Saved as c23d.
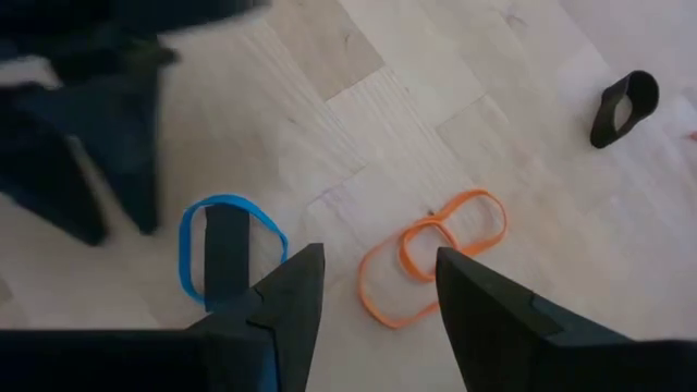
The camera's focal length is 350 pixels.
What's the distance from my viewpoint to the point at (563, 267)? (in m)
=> In this image, the depth of the point at (563, 267) is roughly 0.213 metres.
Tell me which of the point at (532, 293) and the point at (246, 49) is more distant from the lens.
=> Of the point at (532, 293) and the point at (246, 49), the one sitting further away is the point at (246, 49).
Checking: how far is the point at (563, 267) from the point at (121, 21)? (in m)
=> The segment joining the point at (563, 267) and the point at (121, 21) has a length of 0.243 metres.
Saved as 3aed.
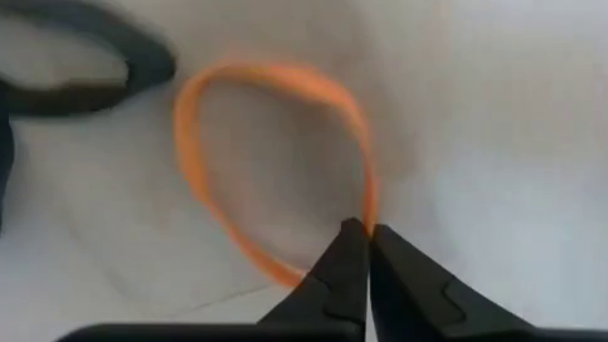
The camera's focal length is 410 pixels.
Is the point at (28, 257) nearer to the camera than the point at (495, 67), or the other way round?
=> Of the two, the point at (495, 67) and the point at (28, 257), the one nearest the camera is the point at (495, 67).
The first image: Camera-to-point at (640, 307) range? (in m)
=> The point at (640, 307) is at a depth of 0.215 metres.
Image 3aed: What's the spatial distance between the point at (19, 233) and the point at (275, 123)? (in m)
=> As the crow flies, the point at (19, 233) to the point at (275, 123) is 0.087 metres.
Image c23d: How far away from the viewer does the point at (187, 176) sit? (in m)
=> In camera coordinates, the point at (187, 176) has a depth of 0.193 metres.
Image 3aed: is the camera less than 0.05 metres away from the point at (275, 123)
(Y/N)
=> N
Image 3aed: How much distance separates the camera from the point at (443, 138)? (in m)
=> The z-distance from the camera to the point at (443, 138) is 0.096 metres.
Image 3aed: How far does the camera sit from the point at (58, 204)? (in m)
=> Seen from the camera, the point at (58, 204) lies at a depth of 0.120 metres.
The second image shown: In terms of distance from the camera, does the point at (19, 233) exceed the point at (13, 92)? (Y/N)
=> Y
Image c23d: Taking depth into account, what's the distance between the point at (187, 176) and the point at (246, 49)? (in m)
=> Measured point to point, the point at (187, 176) and the point at (246, 49) are 0.085 metres apart.
